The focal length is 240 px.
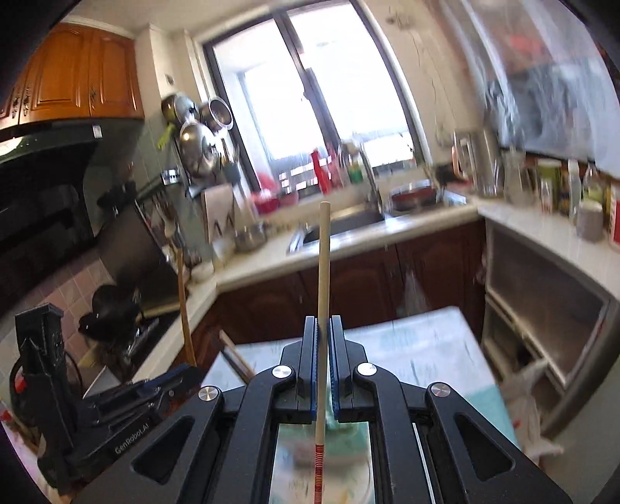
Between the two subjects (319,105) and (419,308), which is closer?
(419,308)

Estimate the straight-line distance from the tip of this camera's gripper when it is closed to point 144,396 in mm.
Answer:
170

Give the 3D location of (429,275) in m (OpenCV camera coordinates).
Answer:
(0.499, 0.028, 1.003)

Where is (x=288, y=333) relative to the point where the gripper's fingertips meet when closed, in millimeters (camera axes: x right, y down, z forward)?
(-140, 269, 998)

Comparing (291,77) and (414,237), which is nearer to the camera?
(414,237)

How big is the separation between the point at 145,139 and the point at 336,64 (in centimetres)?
136.2

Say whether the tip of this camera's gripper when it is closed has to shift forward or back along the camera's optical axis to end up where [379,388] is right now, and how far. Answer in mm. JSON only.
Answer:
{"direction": "back", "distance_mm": 59}

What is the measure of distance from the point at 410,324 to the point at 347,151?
1.24 metres

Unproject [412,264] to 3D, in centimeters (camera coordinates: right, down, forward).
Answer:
(40.7, -2.1, 98.5)

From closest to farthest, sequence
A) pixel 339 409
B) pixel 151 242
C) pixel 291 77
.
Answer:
pixel 339 409 < pixel 151 242 < pixel 291 77

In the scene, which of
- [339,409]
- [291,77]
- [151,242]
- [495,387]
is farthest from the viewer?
[291,77]

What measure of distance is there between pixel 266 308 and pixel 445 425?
1.08 m

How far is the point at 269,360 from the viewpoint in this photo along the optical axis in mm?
662

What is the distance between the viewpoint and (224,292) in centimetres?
109.3

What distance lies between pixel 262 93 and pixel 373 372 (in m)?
1.95

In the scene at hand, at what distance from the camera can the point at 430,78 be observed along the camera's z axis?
103.1cm

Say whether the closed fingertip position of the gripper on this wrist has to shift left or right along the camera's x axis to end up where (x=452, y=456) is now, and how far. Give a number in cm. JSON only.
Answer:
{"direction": "right", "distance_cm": 3.4}

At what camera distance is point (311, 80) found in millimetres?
1328

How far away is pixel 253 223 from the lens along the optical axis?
156.0 centimetres

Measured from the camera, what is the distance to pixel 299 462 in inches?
13.73

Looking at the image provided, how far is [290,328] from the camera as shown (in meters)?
1.12

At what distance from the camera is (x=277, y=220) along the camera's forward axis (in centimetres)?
156.4

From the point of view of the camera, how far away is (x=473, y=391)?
1.201 feet

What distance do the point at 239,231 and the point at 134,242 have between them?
0.70 meters

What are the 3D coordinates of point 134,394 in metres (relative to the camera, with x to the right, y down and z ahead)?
(-0.161, 0.110, 0.145)

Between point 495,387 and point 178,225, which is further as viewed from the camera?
point 178,225

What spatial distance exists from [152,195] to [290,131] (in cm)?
102.5
